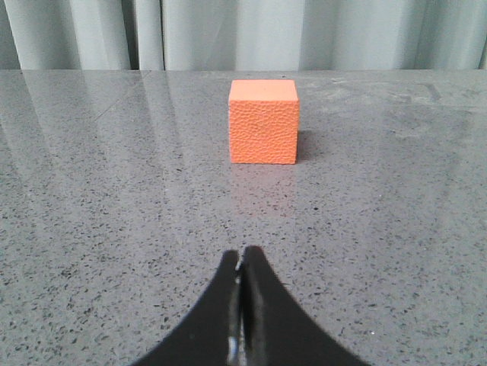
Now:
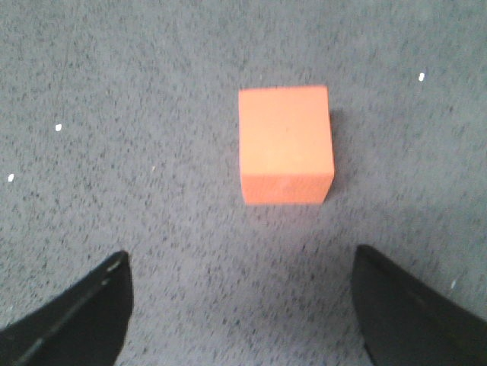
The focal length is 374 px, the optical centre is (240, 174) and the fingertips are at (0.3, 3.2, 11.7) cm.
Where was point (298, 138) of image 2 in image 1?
[273, 91]
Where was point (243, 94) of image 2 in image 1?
[235, 81]
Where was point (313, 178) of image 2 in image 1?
[283, 105]
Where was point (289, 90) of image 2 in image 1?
[267, 80]
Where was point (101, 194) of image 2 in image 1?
[111, 156]
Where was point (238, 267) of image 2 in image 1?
[220, 189]
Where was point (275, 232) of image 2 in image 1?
[255, 175]
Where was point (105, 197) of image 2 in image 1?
[113, 158]
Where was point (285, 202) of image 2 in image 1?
[264, 161]
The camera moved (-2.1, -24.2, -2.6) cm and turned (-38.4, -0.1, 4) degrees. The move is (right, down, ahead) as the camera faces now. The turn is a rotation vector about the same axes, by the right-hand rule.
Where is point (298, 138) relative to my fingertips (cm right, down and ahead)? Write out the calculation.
Match in image 1: (273, 91)
Lens distortion: small
Corrected for the turn = (273, 91) rotated by (38.4, 0.1, -4) degrees = (271, -291)
Disparity in y = -291 - 138 = -429 px
Pixels from centre = -291 - 174 = -465 px
Depth = (focal length × move down - pixels from centre × move ahead) / disparity = (374 × (-24.2) - (-465) × (-2.6)) / (-429) = (-9050.8 - 1209) / (-429) = -10259.8 / (-429) = 23.9 cm
Right of the camera = (x - centre x) × depth / focal length = (298 - 240) × 23.9 / 374 = 3.7 cm
Down from the camera = (y - centre y) × depth / focal length = (138 - 174) × 23.9 / 374 = -2.3 cm
From the fingertips = (right, down, depth) - fingertips = (3.7, -2.3, 23.9) - (0.3, 3.2, 11.7) = (3.4, -5.5, 12.2) cm
Would the fingertips close on that exact spot? no
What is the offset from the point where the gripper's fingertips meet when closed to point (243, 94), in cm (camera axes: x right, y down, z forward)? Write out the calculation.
Match in image 1: (235, 81)
Lens distortion: small
Corrected for the turn = (235, 81) rotated by (38.4, 0.1, -4) degrees = (210, -309)
Disparity in y = -309 - 94 = -403 px
Pixels from centre = -309 - 174 = -483 px
Depth = (focal length × move down - pixels from centre × move ahead) / disparity = (374 × (-24.2) - (-483) × (-2.6)) / (-403) = (-9050.8 - 1255.8) / (-403) = -10306.6 / (-403) = 25.6 cm
Right of the camera = (x - centre x) × depth / focal length = (243 - 240) × 25.6 / 374 = 0.2 cm
Down from the camera = (y - centre y) × depth / focal length = (94 - 174) × 25.6 / 374 = -5.5 cm
From the fingertips = (right, down, depth) - fingertips = (0.2, -5.5, 25.6) - (0.3, 3.2, 11.7) = (-0.1, -8.7, 13.9) cm
Would the fingertips close on that exact spot? no
